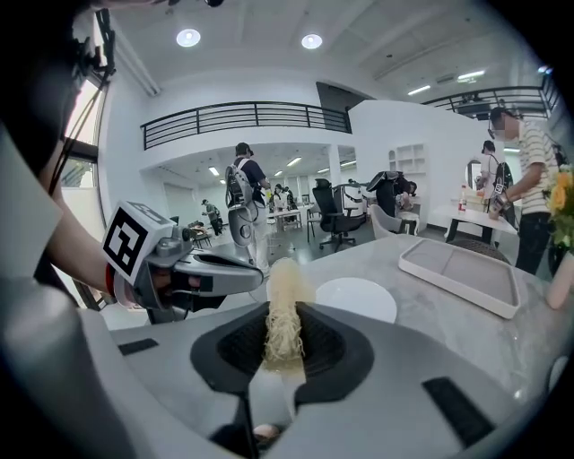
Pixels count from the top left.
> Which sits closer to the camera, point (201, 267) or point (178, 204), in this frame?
point (201, 267)
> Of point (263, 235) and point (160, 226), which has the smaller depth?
point (160, 226)
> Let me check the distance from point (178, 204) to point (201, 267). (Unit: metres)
5.72
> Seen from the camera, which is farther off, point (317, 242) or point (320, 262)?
point (317, 242)
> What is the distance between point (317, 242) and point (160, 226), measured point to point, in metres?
2.53
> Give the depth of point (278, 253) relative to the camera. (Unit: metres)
2.32
